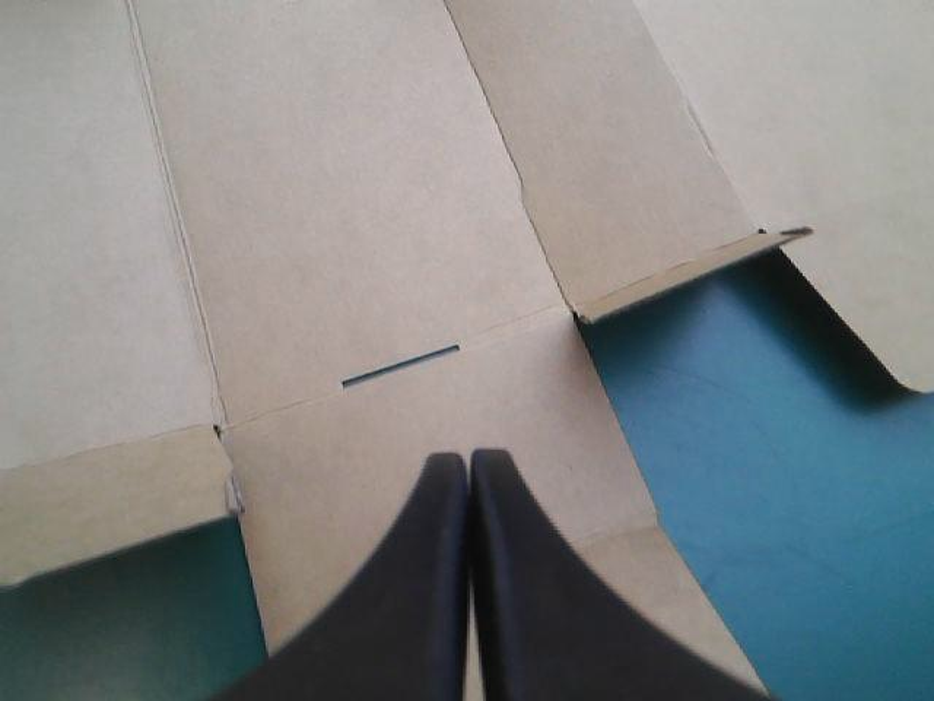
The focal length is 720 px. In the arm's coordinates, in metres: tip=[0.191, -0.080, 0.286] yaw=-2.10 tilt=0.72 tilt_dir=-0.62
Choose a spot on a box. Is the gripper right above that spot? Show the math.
Box: pixel (336, 189)
Where the gripper would land: (434, 554)
Offset right in the image ≈ -0.049 m
Offset up in the image ≈ 0.183 m
Image right, in the arm's axes = (cos(yaw), sin(yaw)) = (cos(-2.10), sin(-2.10)) = (-0.505, -0.863)
Image up, in the arm's axes = (-sin(yaw), cos(yaw)) = (0.863, -0.505)
Move = offset right × image right + offset up × image up = -0.049 × (-0.505, -0.863) + 0.183 × (0.863, -0.505) = (0.183, -0.050) m
New position = tip + move = (0.191, -0.080) + (0.183, -0.050) = (0.374, -0.130) m
Length of the move = √(0.183² + (-0.050)²) = 0.190 m
Lined up (within 0.02 m)? 0.190 ≥ 0.02, so no
